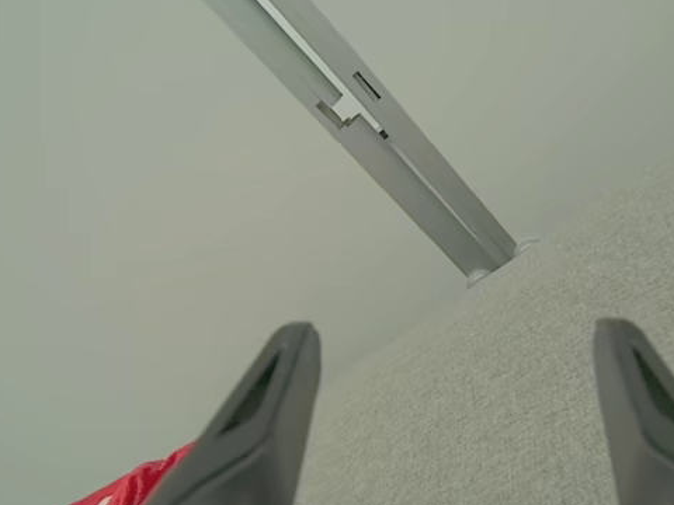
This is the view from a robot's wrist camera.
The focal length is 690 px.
1. Which one is less deep in the scene, the point at <546, 406> or the point at <458, 268>?
The point at <546, 406>.
2. Say which is nearer to the lens: the point at <466, 333> or the point at <37, 68>.
The point at <466, 333>.
3. nearer the camera? the point at <332, 432> or the point at <514, 187>
The point at <332, 432>.
